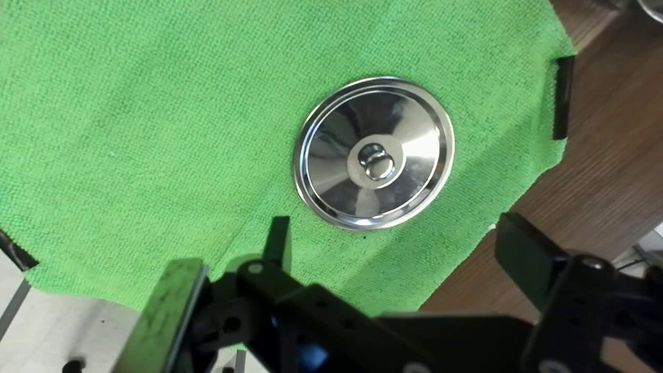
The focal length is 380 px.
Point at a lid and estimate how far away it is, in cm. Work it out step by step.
Location: (374, 152)
Edge pixels: (294, 153), (453, 153)
Size in pixels = 453 − 294 = 159 px
Real size ≈ 9.4 cm
Distance from the camera = focal length × real size ÷ size in pixels = 380 × 9.4 ÷ 159 = 22.5 cm
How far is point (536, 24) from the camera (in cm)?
20.2
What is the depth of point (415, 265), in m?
0.26
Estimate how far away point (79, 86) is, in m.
0.19
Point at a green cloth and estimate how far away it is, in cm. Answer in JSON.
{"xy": [162, 92], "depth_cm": 19.3}
